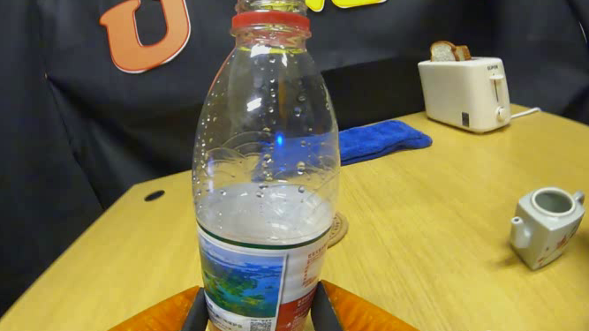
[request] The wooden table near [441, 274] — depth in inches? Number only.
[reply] 8.1
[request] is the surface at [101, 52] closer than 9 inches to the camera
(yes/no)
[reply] no
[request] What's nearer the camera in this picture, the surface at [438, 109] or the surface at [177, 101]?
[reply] surface at [438, 109]
